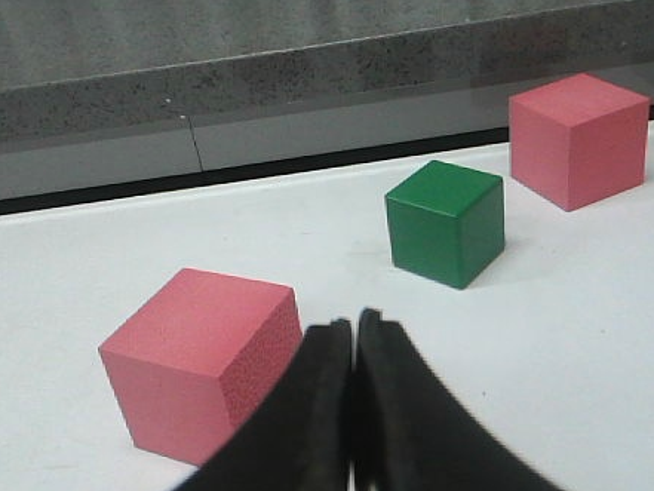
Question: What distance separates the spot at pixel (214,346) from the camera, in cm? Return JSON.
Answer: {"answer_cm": 30.4}

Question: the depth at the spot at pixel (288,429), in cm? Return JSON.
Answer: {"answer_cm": 8.6}

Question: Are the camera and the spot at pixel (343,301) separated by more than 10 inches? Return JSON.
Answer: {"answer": true}

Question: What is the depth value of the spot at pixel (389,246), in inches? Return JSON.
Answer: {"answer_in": 17.6}

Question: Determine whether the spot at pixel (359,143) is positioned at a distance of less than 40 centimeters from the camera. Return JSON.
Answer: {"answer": false}

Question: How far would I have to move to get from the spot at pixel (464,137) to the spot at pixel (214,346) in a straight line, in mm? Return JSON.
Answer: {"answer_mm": 310}

